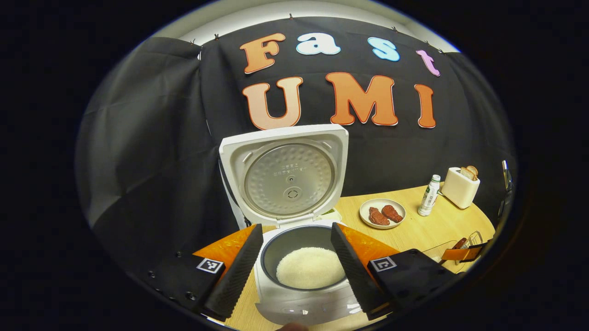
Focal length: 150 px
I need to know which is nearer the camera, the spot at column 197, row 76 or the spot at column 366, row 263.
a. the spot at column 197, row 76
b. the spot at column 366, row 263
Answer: b. the spot at column 366, row 263
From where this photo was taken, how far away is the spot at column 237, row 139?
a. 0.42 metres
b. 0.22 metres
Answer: b. 0.22 metres
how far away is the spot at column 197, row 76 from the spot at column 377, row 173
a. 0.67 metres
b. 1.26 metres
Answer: b. 1.26 metres
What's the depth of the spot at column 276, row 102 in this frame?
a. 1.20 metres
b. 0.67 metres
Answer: b. 0.67 metres
